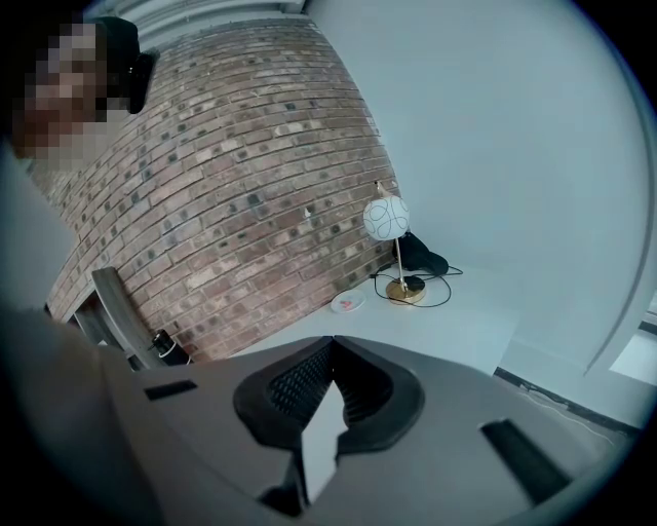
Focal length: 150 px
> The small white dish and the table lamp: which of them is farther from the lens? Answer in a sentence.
It would be the small white dish.
